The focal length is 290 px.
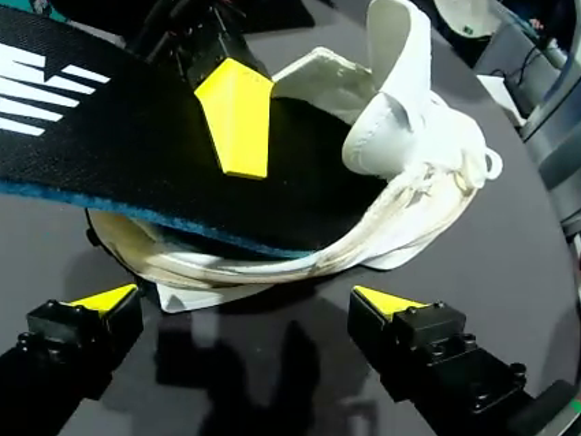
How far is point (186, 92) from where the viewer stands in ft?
0.290

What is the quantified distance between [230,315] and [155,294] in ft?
0.168

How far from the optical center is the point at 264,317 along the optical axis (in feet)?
0.589

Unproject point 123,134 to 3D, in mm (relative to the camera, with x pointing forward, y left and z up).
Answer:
(63, 42, 21)

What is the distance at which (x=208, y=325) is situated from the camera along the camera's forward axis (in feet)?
0.562

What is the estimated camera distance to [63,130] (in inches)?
1.90

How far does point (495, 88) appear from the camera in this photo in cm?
74.0

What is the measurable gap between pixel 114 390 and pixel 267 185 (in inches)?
6.76

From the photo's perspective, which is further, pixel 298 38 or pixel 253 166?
pixel 298 38

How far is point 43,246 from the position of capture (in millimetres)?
164

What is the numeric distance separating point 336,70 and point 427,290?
0.559 ft

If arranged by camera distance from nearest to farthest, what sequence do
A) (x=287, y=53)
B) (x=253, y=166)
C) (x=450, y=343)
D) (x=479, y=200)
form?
(x=450, y=343)
(x=253, y=166)
(x=479, y=200)
(x=287, y=53)

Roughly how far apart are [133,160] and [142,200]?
0.036 feet

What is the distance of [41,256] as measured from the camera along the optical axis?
0.528 feet

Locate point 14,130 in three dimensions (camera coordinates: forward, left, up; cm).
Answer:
(3.8, 5.8, 1.7)

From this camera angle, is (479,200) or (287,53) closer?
(479,200)

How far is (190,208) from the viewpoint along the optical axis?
73 millimetres

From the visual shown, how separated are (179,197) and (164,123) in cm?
2.4

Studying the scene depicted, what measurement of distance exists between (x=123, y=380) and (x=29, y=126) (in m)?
0.174

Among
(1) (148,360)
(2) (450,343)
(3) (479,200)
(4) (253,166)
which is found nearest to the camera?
(2) (450,343)

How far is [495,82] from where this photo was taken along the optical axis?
75.3 centimetres

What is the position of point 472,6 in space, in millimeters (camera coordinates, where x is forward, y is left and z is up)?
(1304, -1346, 1396)

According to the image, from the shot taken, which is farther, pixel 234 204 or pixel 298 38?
pixel 298 38
